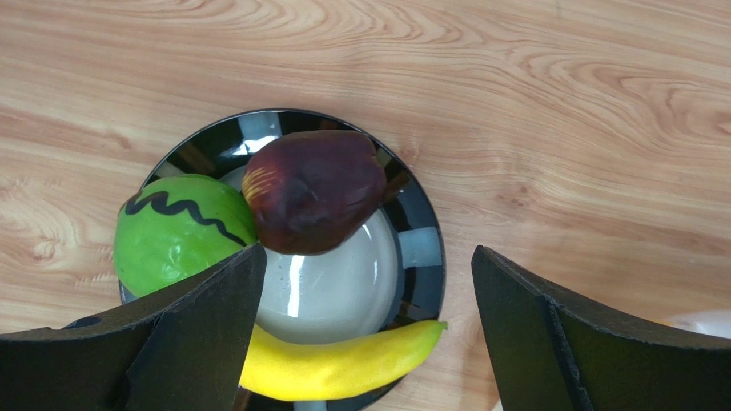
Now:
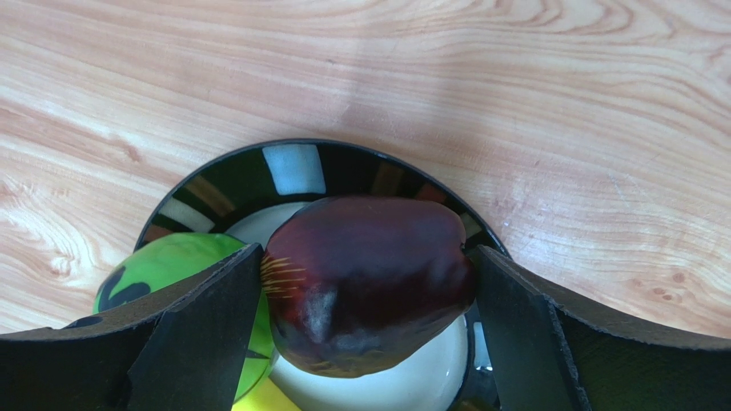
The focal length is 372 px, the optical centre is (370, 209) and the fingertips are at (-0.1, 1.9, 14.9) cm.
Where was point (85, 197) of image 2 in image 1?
[77, 184]
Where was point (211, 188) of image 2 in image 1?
[197, 152]
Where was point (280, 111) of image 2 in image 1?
[245, 101]
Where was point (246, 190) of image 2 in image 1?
[224, 153]
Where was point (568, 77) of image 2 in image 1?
[432, 68]
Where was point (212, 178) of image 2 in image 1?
[198, 144]
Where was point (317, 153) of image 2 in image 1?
[278, 118]
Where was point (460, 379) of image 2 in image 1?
[396, 279]
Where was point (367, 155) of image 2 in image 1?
[312, 116]
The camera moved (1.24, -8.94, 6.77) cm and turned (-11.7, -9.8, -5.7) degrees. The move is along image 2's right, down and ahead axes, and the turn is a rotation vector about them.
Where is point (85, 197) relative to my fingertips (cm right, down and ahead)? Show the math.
In image 1: (77, 184)
Lens distortion: small
With the camera's turn undone = (77, 184) rotated by (11.7, 9.8, 5.7) degrees = (167, 88)
Shift in y = 88 − 197 = -109 px
Pixels from centre = 88 − 209 = -121 px
Depth = (focal length × move down − pixels from centre × move ahead) ÷ shift = (372 × (-8.94) − (-121) × 6.77) ÷ (-109) = (-3325.68 − (-819.17)) ÷ (-109) = -2506.51 ÷ (-109) = 23.0 cm
Right of the camera ≈ -17.9 cm
Down from the camera ≈ -0.7 cm
From the fingertips = (right, down, depth) − fingertips = (-17.9, -0.7, 23.0) − (-0.1, 1.9, 14.9) = (-17.8, -2.6, 8.1) cm
Between the fingers? no
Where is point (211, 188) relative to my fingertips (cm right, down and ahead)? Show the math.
In image 1: (197, 152)
Lens distortion: small
With the camera's turn undone = (197, 152) rotated by (11.7, 9.8, 5.7) degrees = (272, 63)
Shift in y = 63 − 188 = -125 px
Pixels from centre = 63 − 209 = -146 px
Depth = (focal length × move down − pixels from centre × move ahead) ÷ shift = (372 × (-8.94) − (-146) × 6.77) ÷ (-125) = (-3325.68 − (-988.42)) ÷ (-125) = -2337.26 ÷ (-125) = 18.7 cm
Right of the camera = (x − centre x) × depth ÷ focal length = (211 − 370) × 18.7 ÷ 372 = -8.0 cm
Down from the camera = (y − centre y) × depth ÷ focal length = (188 − 209) × 18.7 ÷ 372 = -1.1 cm
From the fingertips = (right, down, depth) − fingertips = (-8.0, -1.1, 18.7) − (-0.1, 1.9, 14.9) = (-7.9, -3.0, 3.8) cm
Between the fingers? no
